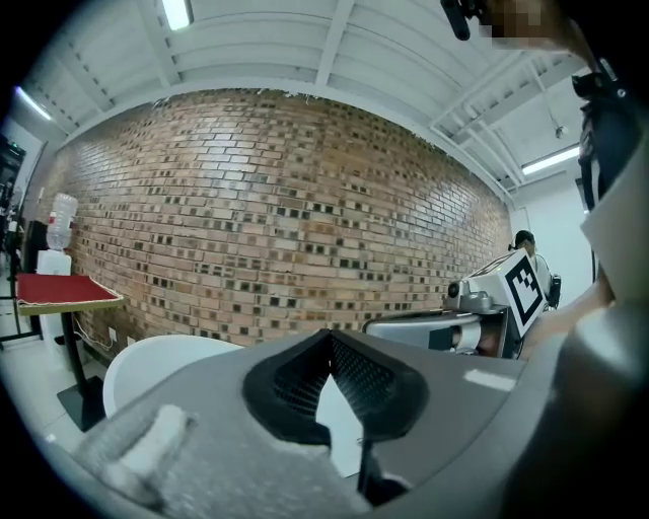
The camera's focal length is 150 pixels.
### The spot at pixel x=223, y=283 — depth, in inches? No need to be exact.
28in.

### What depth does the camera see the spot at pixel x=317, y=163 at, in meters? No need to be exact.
0.87m.

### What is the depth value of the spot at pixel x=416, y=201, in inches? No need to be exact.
41in.

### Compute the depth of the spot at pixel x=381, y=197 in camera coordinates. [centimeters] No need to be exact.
96cm.

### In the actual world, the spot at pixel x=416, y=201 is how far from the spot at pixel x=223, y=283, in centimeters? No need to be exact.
139cm.

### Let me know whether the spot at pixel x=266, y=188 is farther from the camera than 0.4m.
Yes.

